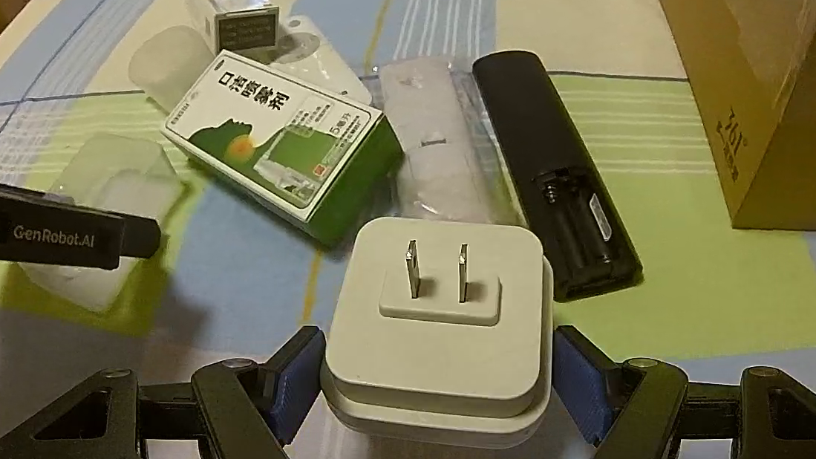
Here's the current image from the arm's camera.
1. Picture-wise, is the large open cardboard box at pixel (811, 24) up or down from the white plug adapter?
up
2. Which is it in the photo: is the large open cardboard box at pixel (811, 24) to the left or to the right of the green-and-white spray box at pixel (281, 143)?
right
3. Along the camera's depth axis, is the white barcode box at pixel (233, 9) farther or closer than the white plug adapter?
farther
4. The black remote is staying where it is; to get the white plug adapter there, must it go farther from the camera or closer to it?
farther
